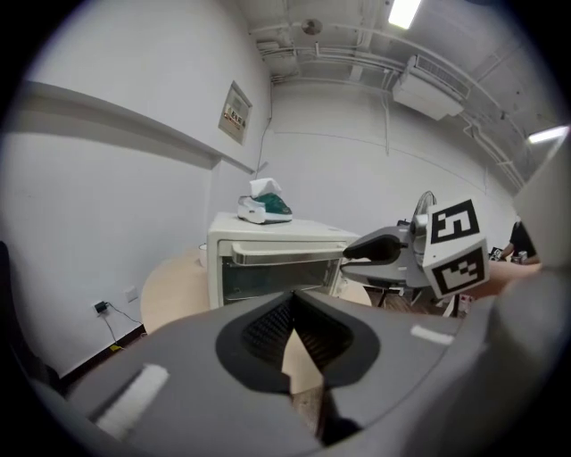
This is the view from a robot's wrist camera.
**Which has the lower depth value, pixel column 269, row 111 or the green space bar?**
I can't see the green space bar here.

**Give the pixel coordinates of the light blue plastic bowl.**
I can't answer that: there isn't a light blue plastic bowl in the photo.

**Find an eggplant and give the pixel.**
I don't see any eggplant in this image.

